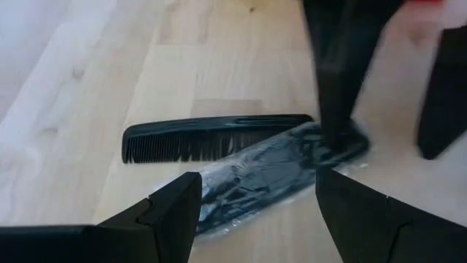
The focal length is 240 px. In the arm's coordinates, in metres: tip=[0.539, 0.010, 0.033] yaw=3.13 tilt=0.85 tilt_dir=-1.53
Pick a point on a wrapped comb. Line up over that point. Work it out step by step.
Wrapped comb: pixel (270, 172)
Going straight down, the gripper lands at: (256, 192)
Offset right in the image ≈ 0.009 m
Offset up in the image ≈ 0.012 m
Image right, in the arm's axes = (cos(yaw), sin(yaw)) = (cos(3.13), sin(3.13)) = (-1.000, 0.012)
Image up, in the arm's axes = (-sin(yaw), cos(yaw)) = (-0.012, -1.000)
Move = offset right × image right + offset up × image up = 0.009 × (-1.000, 0.012) + 0.012 × (-0.012, -1.000) = (-0.009, -0.012) m
Goal = tip + move = (0.539, 0.010) + (-0.009, -0.012) = (0.530, -0.002) m
Distance to move = √((-0.009)² + (-0.012)²) = 0.015 m
Lined up before the move (within 0.02 m)? 0.015 < 0.02, so yes
